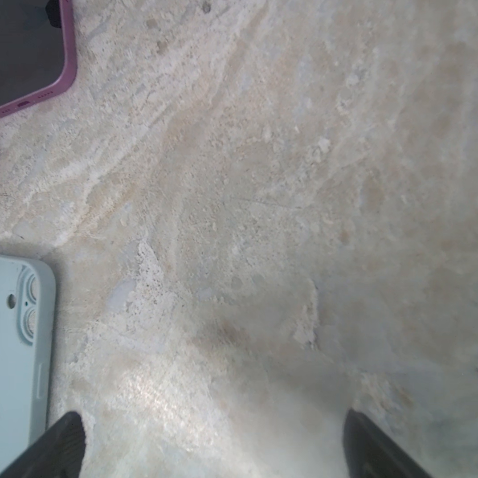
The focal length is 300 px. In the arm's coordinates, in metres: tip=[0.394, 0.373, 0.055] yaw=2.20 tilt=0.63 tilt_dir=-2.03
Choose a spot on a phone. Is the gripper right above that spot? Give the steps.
Phone: pixel (18, 22)
Where the gripper would land: (238, 390)
Gap right in the picture ~ -0.121 m
Gap up in the picture ~ 0.180 m
Picture right, in the arm's axes = (cos(yaw), sin(yaw)) = (cos(2.20), sin(2.20)) = (-0.589, 0.808)
Picture up, in the arm's axes = (-sin(yaw), cos(yaw)) = (-0.808, -0.589)
Move = gap right * picture right + gap up * picture up = -0.121 * (-0.589, 0.808) + 0.180 * (-0.808, -0.589) = (-0.074, -0.204) m
Target = tip + move = (0.394, 0.373) + (-0.074, -0.204) = (0.320, 0.169) m
Distance to move = sqrt((-0.074)**2 + (-0.204)**2) = 0.217 m
Lined up (within 0.02 m)? 0.217 >= 0.02, so no
